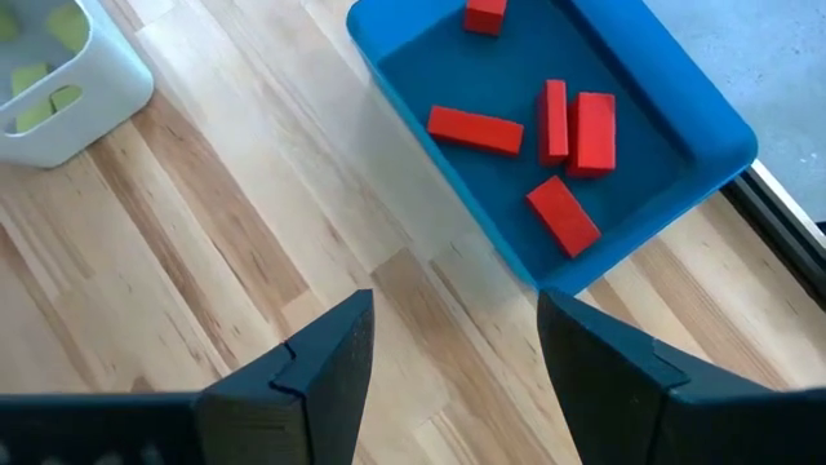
Looking at the orange-red block seen at x=591, y=163 and the tray seen at x=598, y=44, the one lying closer to the gripper's fingertips is the orange-red block.
Toward the red block seen at x=555, y=204, the tray seen at x=598, y=44 must move in the image in this vertical direction: down.
On the horizontal axis of the image, the red block seen at x=555, y=204 is positioned relative to the gripper on the right.
